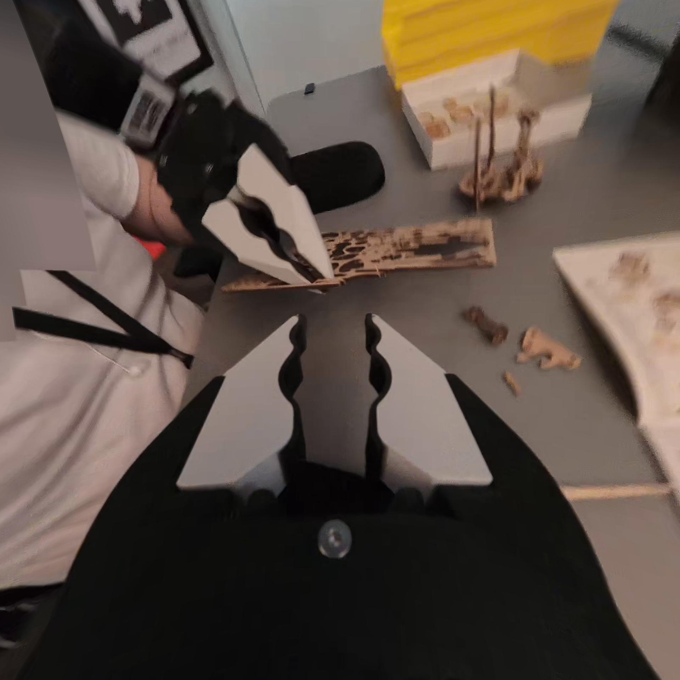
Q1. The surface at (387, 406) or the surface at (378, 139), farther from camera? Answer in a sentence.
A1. Between the surface at (387, 406) and the surface at (378, 139), the more distant from the lens is the surface at (378, 139).

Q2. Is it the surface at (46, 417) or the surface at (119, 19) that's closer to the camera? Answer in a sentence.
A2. Comparing the surface at (46, 417) with the surface at (119, 19), the nearer to the camera is the surface at (46, 417).

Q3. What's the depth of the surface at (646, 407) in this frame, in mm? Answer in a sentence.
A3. Measured from the camera, the surface at (646, 407) is 171 millimeters away.

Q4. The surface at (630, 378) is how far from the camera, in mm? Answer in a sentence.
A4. From the viewpoint of this photo, the surface at (630, 378) is 178 millimeters away.

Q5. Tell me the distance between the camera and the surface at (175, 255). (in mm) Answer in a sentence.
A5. From the lens, the surface at (175, 255) is about 1687 millimeters away.

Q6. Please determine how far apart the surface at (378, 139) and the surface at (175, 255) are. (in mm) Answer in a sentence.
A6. The segment joining the surface at (378, 139) and the surface at (175, 255) has a length of 1640 millimeters.

